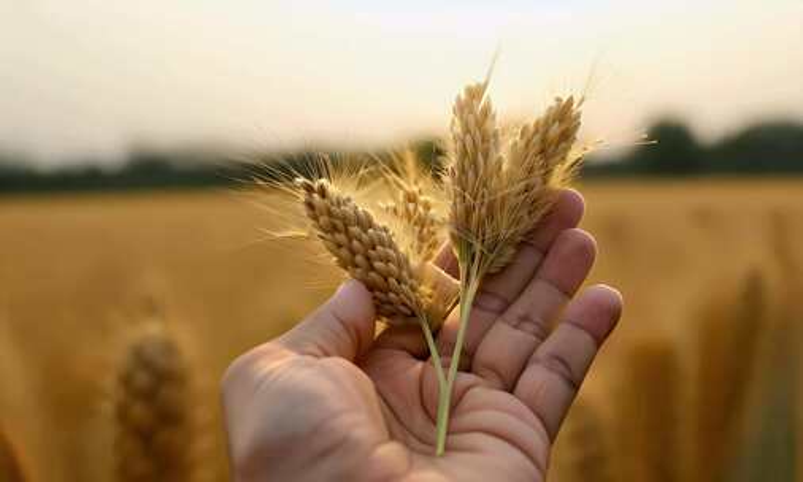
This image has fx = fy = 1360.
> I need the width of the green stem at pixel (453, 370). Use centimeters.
0.3 centimetres
